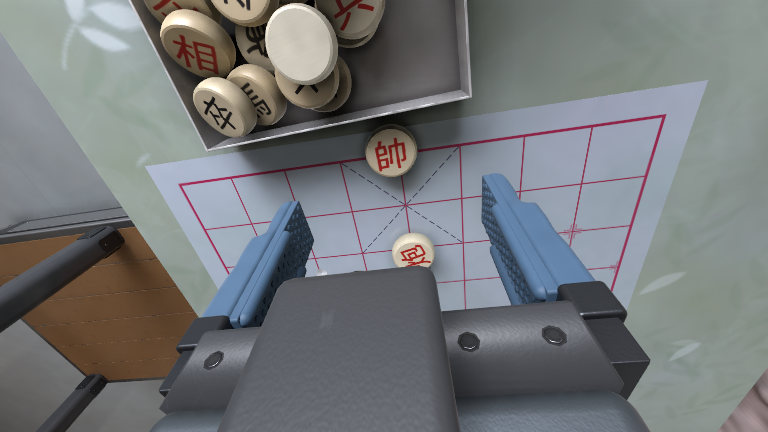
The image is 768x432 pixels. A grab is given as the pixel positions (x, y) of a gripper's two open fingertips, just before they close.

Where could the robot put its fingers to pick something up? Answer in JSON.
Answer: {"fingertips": [[353, 145], [428, 150]]}

